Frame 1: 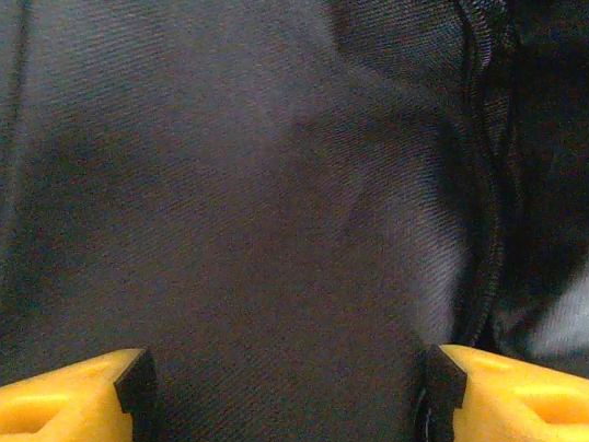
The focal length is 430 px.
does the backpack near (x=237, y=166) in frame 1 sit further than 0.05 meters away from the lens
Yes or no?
Yes
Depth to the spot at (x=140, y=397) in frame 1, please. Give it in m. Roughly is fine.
0.09 meters
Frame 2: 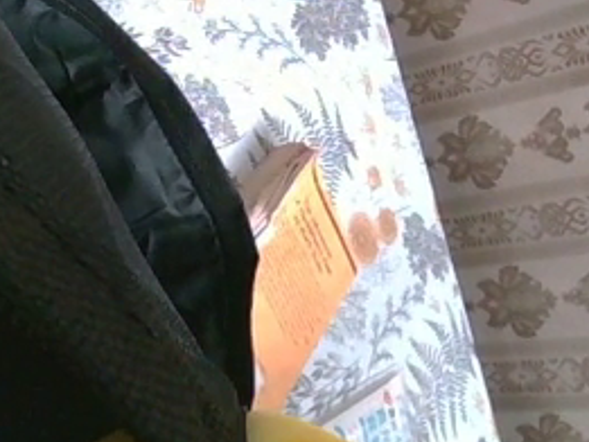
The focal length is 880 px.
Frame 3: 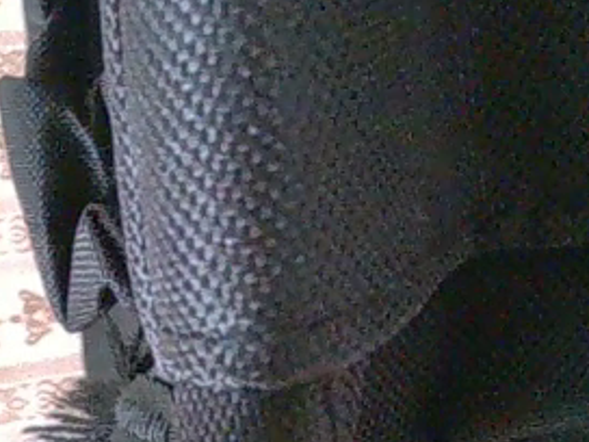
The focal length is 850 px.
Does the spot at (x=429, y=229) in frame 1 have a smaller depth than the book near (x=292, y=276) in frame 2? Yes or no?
Yes
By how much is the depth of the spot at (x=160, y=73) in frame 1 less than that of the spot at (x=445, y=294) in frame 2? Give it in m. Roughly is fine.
0.66 meters
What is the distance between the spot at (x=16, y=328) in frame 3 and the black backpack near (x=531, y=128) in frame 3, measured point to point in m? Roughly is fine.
0.66 meters
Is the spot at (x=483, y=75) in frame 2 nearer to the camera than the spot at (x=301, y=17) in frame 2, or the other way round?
The spot at (x=301, y=17) in frame 2
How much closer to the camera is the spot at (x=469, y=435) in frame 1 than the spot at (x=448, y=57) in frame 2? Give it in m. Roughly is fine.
0.73 meters
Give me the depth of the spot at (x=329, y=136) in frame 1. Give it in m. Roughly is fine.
0.11 meters
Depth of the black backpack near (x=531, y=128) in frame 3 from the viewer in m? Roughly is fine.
0.11 meters
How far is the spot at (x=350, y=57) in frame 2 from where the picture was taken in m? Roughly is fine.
0.70 meters
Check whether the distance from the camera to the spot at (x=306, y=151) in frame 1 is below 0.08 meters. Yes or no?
No
